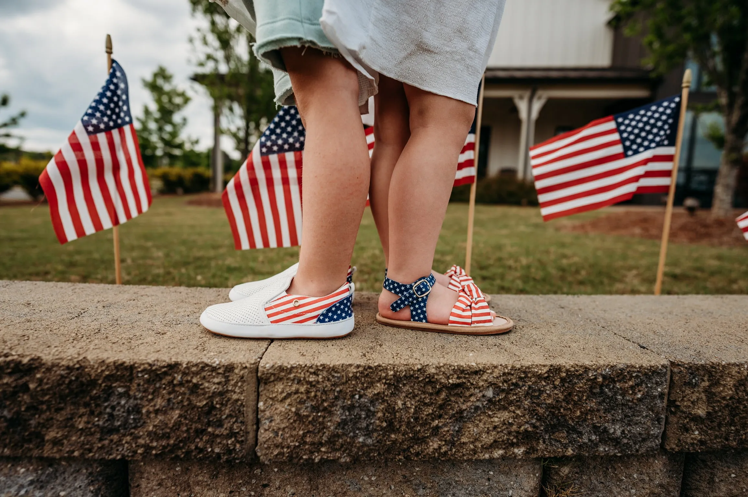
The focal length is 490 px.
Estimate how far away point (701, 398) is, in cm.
46.6
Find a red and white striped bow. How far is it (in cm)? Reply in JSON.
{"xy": [470, 307], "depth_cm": 54.4}
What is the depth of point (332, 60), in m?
0.470
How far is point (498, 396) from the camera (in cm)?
44.4
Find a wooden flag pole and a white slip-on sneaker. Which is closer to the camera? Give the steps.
Wooden flag pole: at (114, 227), depth: about 82.1 cm
White slip-on sneaker: at (283, 313), depth: about 48.6 cm
Comparison: 48.6 < 82.1
Closer to the camera: white slip-on sneaker
